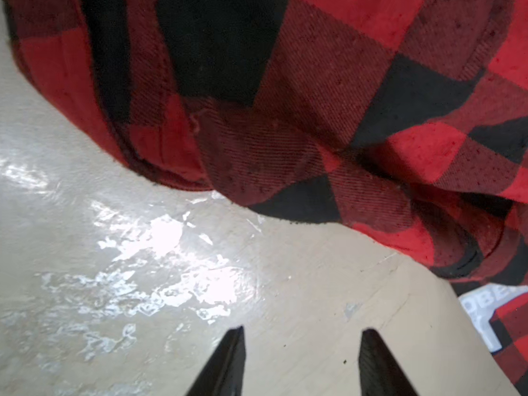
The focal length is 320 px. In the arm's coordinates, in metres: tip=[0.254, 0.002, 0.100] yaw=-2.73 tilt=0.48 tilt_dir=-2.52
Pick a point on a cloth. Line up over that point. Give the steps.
Cloth: pixel (391, 63)
Spot straight below the gripper: (223, 211)
Gap right in the image ≈ 0.047 m
Gap up in the image ≈ 0.073 m
Image right, in the arm's axes = (cos(yaw), sin(yaw)) = (cos(-2.73), sin(-2.73)) = (-0.916, -0.400)
Image up, in the arm's axes = (-sin(yaw), cos(yaw)) = (0.400, -0.916)
Move = gap right × image right + gap up × image up = 0.047 × (-0.916, -0.400) + 0.073 × (0.400, -0.916) = (-0.014, -0.086) m
Goal = tip + move = (0.254, 0.002) + (-0.014, -0.086) = (0.240, -0.084) m
Distance to move = √((-0.014)² + (-0.086)²) = 0.087 m
Lined up to begin with (within 0.02 m)? 0.087 ≥ 0.02, so no
